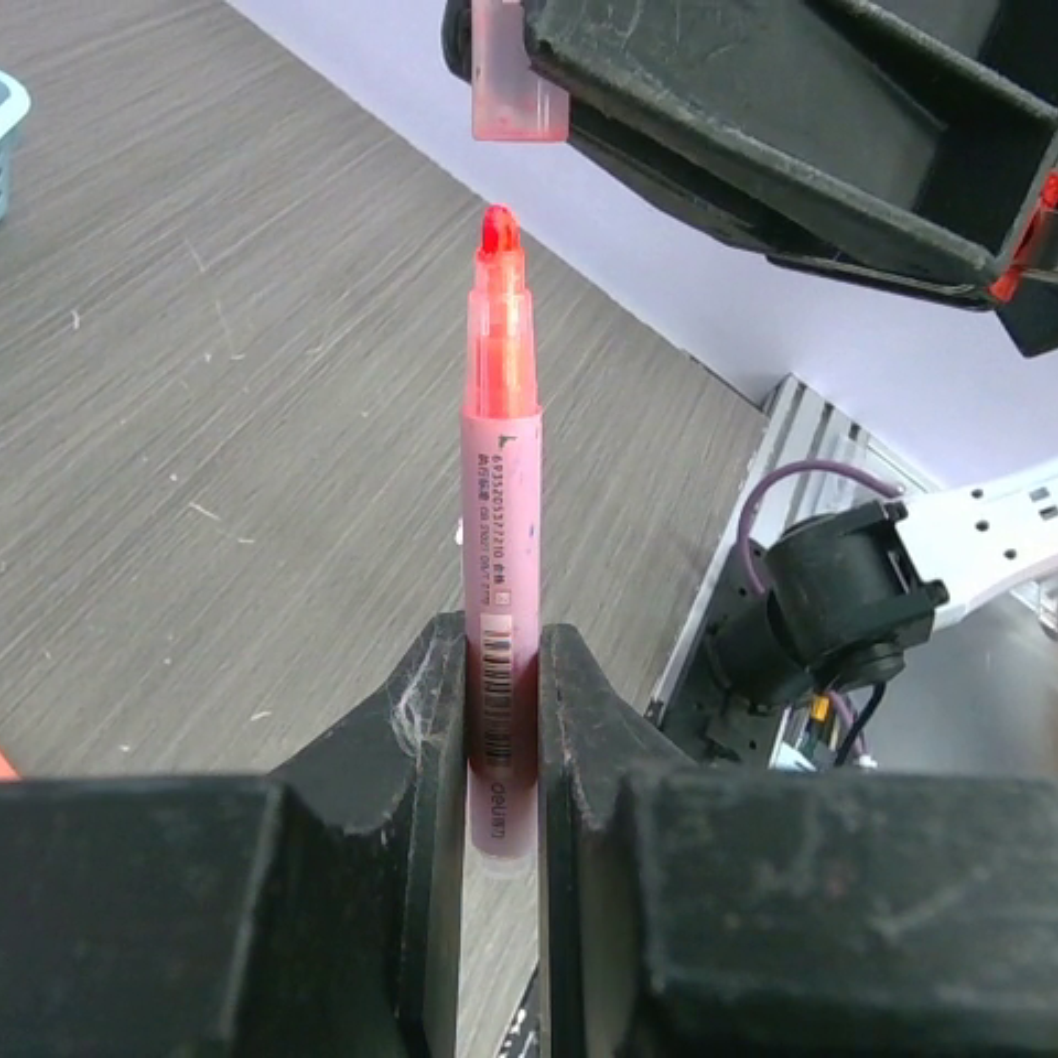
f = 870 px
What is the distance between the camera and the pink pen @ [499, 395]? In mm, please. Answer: 111 mm
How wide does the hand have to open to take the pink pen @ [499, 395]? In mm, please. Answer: 10 mm
